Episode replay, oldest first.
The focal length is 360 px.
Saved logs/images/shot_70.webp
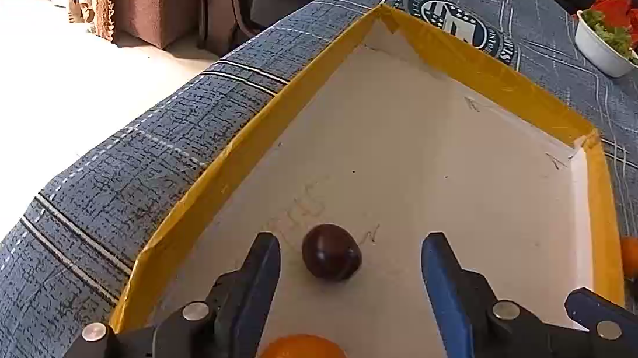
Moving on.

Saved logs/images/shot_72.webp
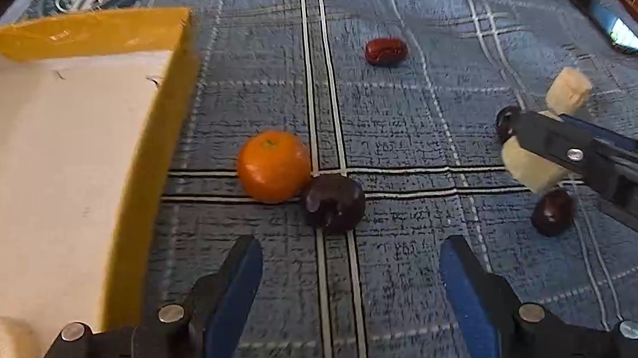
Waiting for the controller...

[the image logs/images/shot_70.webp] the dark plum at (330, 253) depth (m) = 0.153
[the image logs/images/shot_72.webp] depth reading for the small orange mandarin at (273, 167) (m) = 0.158
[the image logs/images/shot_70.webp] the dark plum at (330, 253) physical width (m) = 0.028
